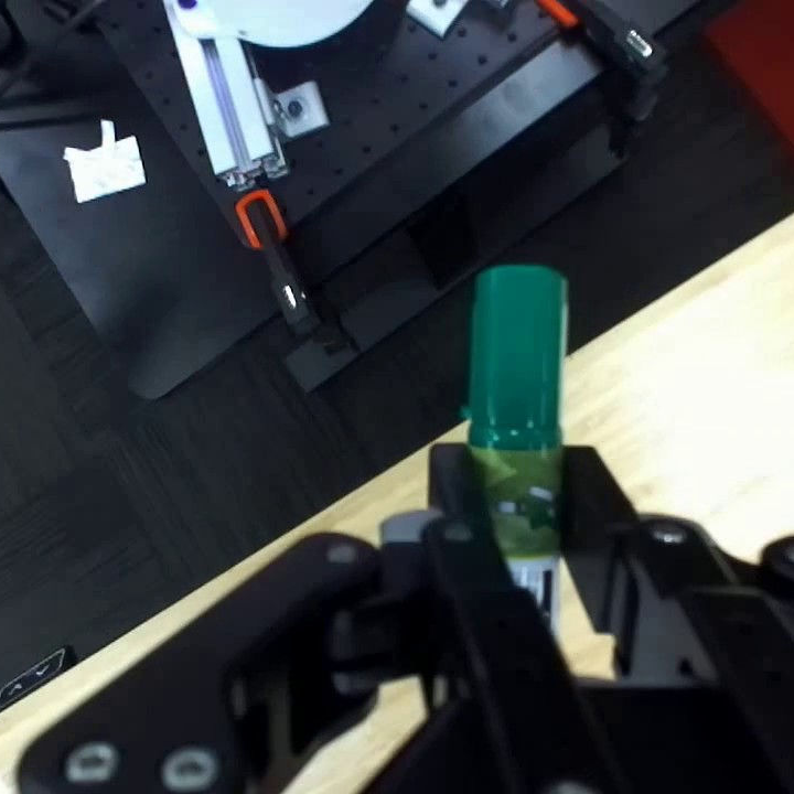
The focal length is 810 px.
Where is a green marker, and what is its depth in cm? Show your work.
Location: (517, 424)
Edges: (469, 445), (562, 448)
Apparent size = √((562 − 469)² + (448 − 445)²) = 93 px
Actual size ≈ 1.8 cm
Depth = focal length × actual size ÷ apparent size = 810 × 1.8 ÷ 93 = 15.7 cm
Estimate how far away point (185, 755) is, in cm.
8.4
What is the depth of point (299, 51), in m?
0.590
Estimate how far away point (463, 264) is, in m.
1.232
